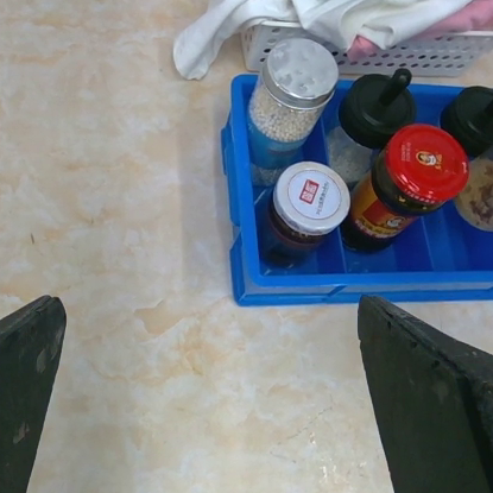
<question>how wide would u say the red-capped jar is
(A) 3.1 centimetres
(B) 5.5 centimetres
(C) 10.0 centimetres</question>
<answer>B</answer>
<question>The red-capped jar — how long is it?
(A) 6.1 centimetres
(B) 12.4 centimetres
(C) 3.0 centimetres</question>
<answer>B</answer>
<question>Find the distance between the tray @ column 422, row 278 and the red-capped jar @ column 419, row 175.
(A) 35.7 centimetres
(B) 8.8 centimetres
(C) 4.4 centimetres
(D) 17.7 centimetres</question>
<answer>B</answer>
